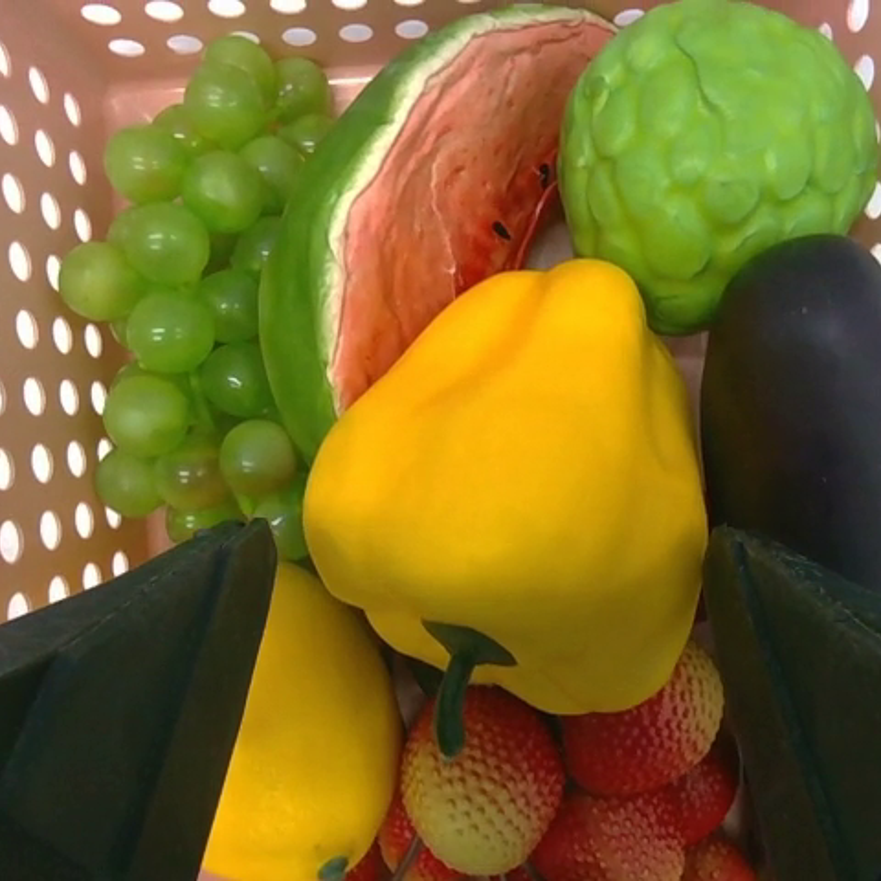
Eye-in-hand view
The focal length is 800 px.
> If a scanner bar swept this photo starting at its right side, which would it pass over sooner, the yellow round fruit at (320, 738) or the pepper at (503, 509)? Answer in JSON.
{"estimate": "the pepper"}
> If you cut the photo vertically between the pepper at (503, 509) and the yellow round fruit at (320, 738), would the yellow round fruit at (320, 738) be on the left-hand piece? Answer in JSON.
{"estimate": "yes"}
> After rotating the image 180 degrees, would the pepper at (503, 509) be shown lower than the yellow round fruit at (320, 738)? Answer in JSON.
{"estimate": "yes"}
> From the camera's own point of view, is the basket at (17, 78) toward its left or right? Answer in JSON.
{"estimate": "left"}
